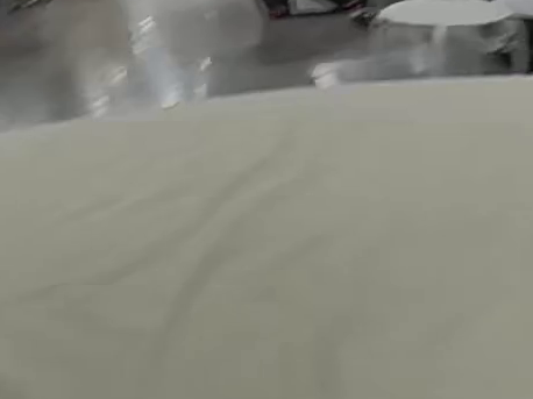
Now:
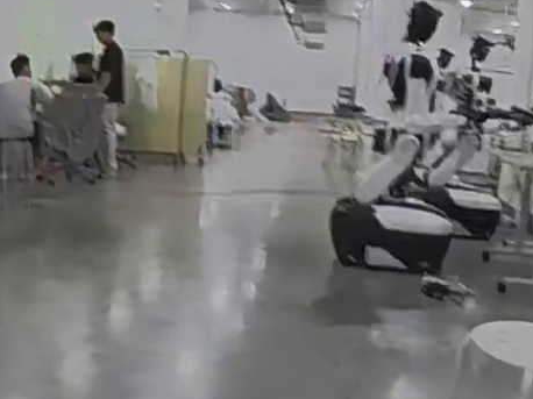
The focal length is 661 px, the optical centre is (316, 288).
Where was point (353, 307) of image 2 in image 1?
[290, 50]
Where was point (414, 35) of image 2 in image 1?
out of view
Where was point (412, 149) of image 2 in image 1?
out of view
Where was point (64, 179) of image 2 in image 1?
out of view
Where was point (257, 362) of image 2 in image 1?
hidden
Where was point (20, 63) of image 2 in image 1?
out of view
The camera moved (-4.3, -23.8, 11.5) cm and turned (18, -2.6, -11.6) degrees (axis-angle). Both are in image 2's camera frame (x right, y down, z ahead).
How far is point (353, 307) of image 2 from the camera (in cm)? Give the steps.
Same point in image 1: (290, 50)
Lens distortion: too large to triangulate
Depth: about 330.6 cm
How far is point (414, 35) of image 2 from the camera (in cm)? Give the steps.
Same point in image 1: out of view, so can't triangulate
Depth: about 368.7 cm
